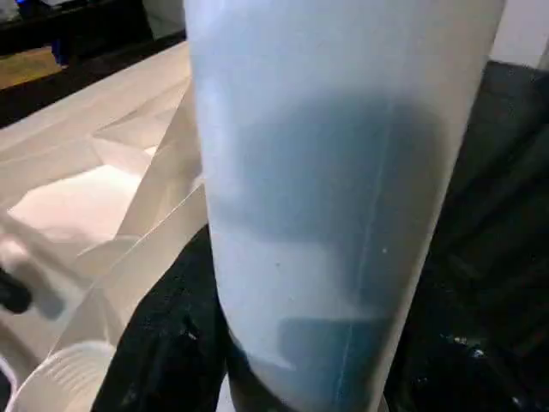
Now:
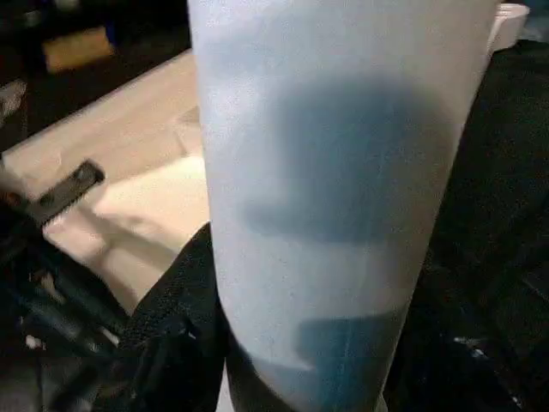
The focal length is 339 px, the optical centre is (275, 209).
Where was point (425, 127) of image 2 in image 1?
on the gripper
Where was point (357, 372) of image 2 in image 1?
on the gripper
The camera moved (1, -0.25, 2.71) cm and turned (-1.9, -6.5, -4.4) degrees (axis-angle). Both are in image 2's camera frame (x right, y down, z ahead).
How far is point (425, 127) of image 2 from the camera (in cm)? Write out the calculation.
Match in image 1: it moves with the camera, so can't triangulate
Estimated depth ≈ 4.4 cm
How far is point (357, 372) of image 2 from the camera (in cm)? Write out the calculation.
Match in image 1: it moves with the camera, so can't triangulate
Estimated depth ≈ 6.7 cm
